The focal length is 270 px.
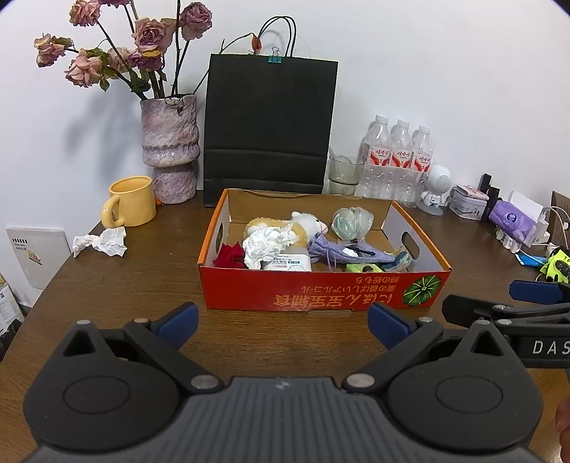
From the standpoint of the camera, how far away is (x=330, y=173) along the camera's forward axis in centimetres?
61.8

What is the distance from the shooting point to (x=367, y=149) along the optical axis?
59.7cm

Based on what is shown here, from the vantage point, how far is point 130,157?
0.603 meters

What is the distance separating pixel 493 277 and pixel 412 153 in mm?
360

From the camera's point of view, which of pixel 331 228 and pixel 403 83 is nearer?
pixel 331 228

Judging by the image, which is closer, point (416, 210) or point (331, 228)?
point (331, 228)

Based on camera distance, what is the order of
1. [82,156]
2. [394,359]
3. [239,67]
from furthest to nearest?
[82,156]
[239,67]
[394,359]

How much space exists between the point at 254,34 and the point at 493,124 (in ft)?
2.414

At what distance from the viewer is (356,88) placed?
0.554 m

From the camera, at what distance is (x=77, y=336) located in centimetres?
6.8

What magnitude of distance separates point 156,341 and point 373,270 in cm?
35.6

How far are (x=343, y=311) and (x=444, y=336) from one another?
10.42 inches

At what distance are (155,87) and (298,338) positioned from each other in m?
0.506

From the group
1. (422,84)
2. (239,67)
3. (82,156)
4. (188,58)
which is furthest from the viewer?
(82,156)

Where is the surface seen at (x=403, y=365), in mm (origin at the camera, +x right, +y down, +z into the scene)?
(34, 36, 64)

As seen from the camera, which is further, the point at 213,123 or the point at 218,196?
the point at 218,196

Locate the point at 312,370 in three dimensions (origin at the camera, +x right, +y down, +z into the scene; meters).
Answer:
(0.031, 0.143, 0.262)

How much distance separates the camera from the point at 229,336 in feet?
0.956

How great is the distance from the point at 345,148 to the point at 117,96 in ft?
2.009

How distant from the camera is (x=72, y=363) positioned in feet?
0.170

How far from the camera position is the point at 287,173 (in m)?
0.545

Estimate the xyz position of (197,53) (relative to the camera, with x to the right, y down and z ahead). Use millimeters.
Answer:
(-200, -428, 487)

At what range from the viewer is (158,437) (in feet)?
0.121
